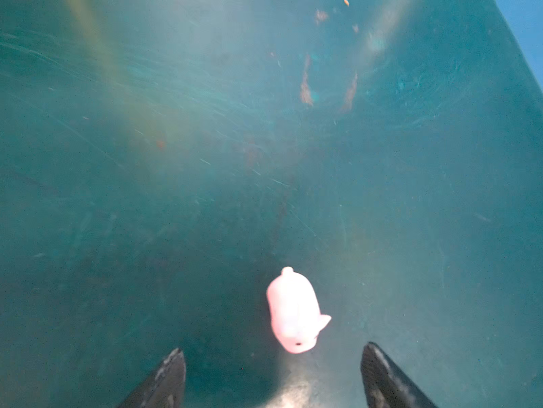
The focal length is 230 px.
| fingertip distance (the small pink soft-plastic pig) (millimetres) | 45 |
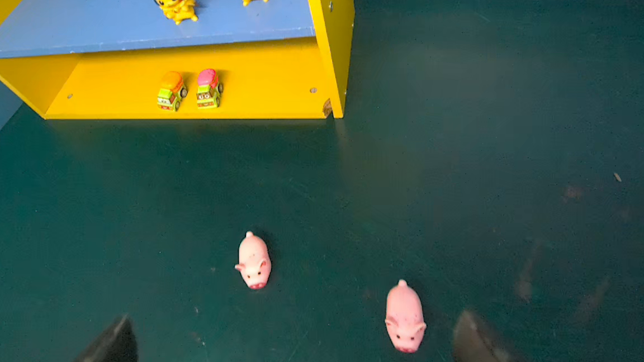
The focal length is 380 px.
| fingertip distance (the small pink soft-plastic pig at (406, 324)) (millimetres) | 272 |
